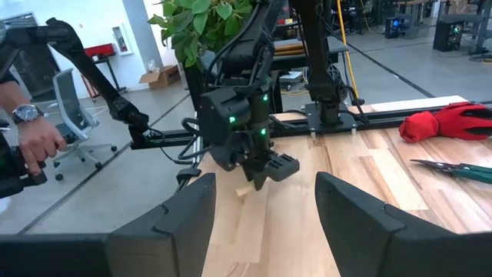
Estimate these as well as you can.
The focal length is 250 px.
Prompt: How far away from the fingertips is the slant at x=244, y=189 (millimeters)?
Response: 436 mm

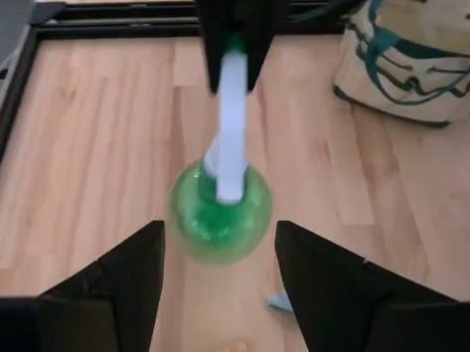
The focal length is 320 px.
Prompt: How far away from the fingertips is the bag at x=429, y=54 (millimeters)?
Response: 399 mm

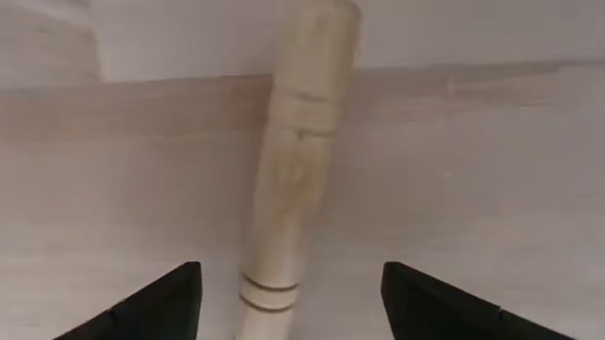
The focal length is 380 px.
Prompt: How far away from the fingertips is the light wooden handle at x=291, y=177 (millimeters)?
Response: 33 mm

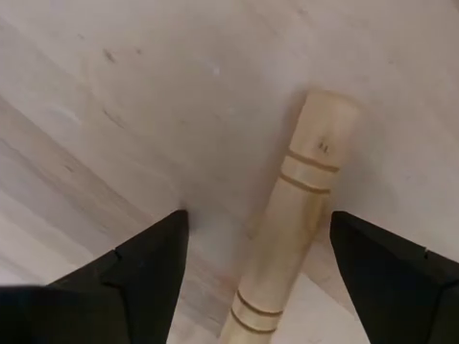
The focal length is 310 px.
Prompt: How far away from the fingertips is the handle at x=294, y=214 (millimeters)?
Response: 19 mm

